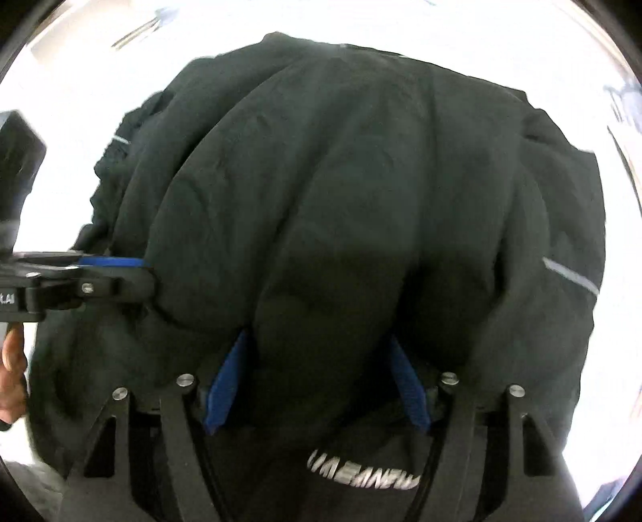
How distant is the point at 301,302 from the point at 339,332? (Unit: millimetres)
19

I'd like the distance from the camera to the point at 350,286. (Unit: millimetres)
95

How far does the point at 224,316 sit from the point at 312,300? (Unit: millimetres)
43

What is the true 3D distance from the point at 376,301 to the point at 350,286? (Unit: millimetres)
12

